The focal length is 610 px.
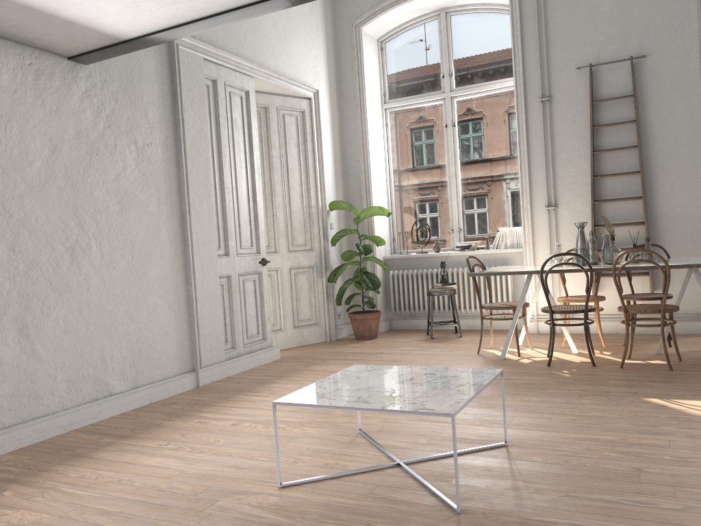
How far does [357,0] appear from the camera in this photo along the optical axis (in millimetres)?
7426

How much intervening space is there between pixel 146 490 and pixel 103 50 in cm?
277

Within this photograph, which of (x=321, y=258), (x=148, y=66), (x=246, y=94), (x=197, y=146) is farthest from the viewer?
(x=321, y=258)

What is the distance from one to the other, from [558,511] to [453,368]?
0.98 metres

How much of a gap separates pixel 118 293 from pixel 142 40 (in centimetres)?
175

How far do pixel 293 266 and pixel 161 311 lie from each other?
2.23 meters

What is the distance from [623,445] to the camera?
3.00m

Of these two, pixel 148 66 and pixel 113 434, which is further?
pixel 148 66

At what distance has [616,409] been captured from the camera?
3622mm

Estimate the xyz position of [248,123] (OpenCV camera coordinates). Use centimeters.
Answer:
(-100, -141, 593)

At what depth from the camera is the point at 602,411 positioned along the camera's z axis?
359 centimetres

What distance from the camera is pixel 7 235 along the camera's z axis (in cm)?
364

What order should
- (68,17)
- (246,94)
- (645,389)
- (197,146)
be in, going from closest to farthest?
1. (68,17)
2. (645,389)
3. (197,146)
4. (246,94)

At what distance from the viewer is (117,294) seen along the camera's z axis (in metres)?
4.36

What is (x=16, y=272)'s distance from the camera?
3.69 m

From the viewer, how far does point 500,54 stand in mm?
7191

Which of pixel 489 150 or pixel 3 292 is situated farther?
pixel 489 150

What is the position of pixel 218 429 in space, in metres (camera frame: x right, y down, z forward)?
(-0.82, 1.00, 3.74)

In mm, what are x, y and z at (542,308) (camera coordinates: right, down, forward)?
(1628, 342, 5148)

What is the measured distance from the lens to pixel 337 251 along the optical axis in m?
7.39

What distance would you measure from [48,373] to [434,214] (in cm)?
503

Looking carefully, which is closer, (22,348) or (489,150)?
(22,348)

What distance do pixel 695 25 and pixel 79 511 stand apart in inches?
255
